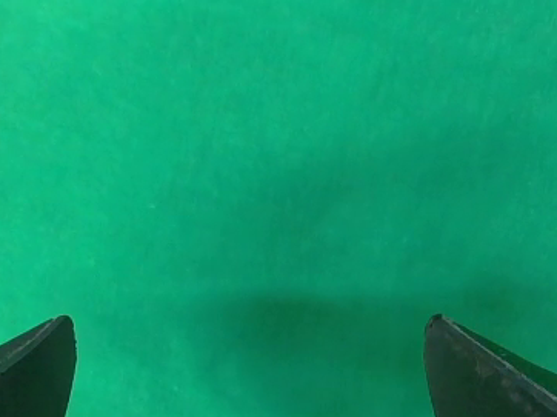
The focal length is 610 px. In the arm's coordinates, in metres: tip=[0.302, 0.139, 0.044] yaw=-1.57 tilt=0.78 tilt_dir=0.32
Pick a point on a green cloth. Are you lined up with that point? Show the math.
Green cloth: at (243, 128)
Spot straight below the gripper: (280, 308)
Gap right in the image ~ -0.010 m
Gap up in the image ~ 0.052 m
Image right, in the arm's axes = (cos(yaw), sin(yaw)) = (cos(-1.57), sin(-1.57)) = (0.001, -1.000)
Image up, in the arm's axes = (-sin(yaw), cos(yaw)) = (1.000, 0.001)
Move = gap right * image right + gap up * image up = -0.010 * (0.001, -1.000) + 0.052 * (1.000, 0.001) = (0.052, 0.010) m
Goal = tip + move = (0.302, 0.139) + (0.052, 0.010) = (0.354, 0.149) m
Distance to move = sqrt(0.052**2 + 0.010**2) = 0.053 m
Lined up (within 0.02 m)? 0.053 >= 0.02, so no
